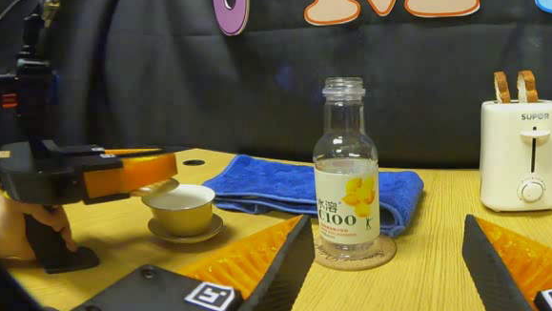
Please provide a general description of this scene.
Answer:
The photo shows a light wooden table holding a labelled bottle, a folded cloth, a cup on a saucer and a toaster with bread in it. Black and orange gripper jaws are visible at the lower edge, and another similar gripper device appears on the left. A dark covering with colourful shapes attached hangs behind the table.
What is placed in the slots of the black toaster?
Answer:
The toaster is white rather than black, and slices of bread are in its slots.
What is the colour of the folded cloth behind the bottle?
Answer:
The folded cloth is blue.
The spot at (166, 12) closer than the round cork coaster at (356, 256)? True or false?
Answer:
false
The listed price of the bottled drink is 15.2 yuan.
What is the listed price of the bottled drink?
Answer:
15.2 yuan
